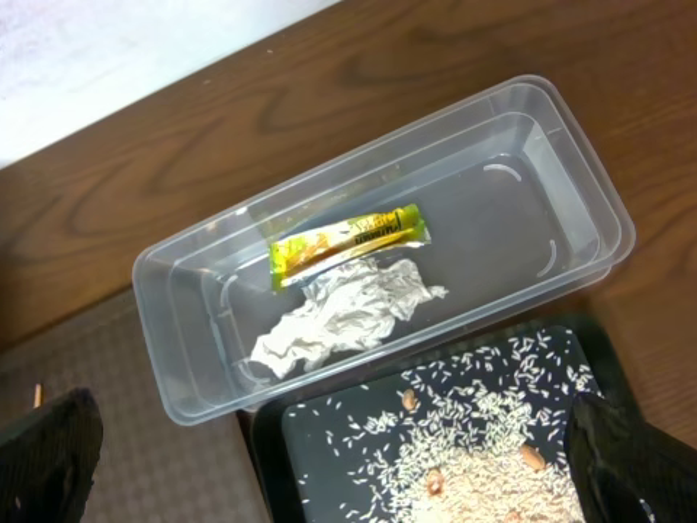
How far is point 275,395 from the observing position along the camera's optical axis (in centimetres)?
36.6

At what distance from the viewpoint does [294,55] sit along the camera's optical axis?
1.530 feet

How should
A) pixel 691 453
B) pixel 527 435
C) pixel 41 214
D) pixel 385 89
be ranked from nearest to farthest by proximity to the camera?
pixel 691 453 < pixel 527 435 < pixel 385 89 < pixel 41 214

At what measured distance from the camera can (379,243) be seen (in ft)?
1.263

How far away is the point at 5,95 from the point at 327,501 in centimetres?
47.9

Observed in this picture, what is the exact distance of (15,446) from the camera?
0.222 feet

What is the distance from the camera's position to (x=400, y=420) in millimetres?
381

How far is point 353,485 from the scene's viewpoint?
0.380m

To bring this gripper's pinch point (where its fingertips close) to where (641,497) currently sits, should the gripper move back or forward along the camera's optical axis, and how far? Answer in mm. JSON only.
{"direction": "back", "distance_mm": 20}

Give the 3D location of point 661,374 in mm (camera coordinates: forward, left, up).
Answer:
(348, -225, -81)

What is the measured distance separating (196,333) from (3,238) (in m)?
0.307

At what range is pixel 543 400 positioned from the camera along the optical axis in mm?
360

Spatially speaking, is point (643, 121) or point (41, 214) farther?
point (41, 214)

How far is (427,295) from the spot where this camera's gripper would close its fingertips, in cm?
29.0

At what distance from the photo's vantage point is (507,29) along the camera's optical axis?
0.423 meters

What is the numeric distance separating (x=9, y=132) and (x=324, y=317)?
0.402 metres

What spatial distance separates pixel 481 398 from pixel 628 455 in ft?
1.016

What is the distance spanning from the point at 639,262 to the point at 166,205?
423 mm

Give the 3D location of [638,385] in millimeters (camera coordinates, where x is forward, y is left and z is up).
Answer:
(350, -210, -90)

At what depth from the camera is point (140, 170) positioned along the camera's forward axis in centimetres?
48.5

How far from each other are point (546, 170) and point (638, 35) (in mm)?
157

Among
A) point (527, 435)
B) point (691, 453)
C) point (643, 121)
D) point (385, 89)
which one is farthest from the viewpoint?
point (385, 89)

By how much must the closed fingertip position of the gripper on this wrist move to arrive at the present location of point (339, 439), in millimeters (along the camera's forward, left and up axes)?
(295, 4, -113)

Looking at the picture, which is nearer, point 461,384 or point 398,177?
point 461,384

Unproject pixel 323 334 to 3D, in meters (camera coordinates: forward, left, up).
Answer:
(0.379, 0.021, -0.059)

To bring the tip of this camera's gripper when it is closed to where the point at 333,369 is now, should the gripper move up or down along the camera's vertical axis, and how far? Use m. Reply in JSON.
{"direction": "down", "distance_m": 0.049}

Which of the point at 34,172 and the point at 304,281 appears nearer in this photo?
the point at 304,281
